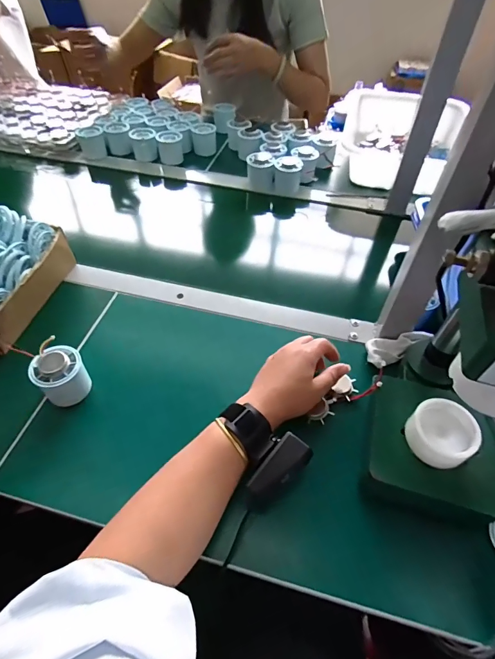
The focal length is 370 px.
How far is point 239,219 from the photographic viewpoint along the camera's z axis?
1346mm

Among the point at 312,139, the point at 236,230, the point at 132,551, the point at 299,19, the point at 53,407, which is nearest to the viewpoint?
the point at 132,551

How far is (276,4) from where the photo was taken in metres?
0.879

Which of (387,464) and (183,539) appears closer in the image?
(183,539)

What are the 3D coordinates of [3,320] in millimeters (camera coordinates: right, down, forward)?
(-306, -12, 470)

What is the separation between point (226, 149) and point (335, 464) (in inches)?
30.15

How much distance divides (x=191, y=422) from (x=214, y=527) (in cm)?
25.5

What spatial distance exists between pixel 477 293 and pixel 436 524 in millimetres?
279

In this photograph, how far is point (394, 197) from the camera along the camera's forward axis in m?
0.711

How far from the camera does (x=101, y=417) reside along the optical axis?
0.513 metres

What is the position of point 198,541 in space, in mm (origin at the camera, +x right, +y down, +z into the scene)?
(-45, 195, 344)

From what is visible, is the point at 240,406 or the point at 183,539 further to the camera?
the point at 240,406

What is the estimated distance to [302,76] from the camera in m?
0.917

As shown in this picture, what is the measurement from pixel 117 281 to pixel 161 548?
413 mm

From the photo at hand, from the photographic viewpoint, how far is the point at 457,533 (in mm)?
383

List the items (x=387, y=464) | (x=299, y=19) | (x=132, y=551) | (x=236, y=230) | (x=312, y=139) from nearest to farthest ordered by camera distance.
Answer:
(x=132, y=551) → (x=387, y=464) → (x=312, y=139) → (x=299, y=19) → (x=236, y=230)

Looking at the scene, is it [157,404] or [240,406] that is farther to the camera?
[157,404]

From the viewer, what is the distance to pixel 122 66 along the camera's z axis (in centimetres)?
102.7

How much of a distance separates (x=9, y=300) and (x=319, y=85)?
34.79 inches

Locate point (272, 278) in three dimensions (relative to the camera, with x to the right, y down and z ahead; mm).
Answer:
(102, -205, 1507)

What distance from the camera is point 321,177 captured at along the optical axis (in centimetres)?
82.4

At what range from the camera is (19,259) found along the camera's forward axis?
518 millimetres

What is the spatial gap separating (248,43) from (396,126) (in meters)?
0.418
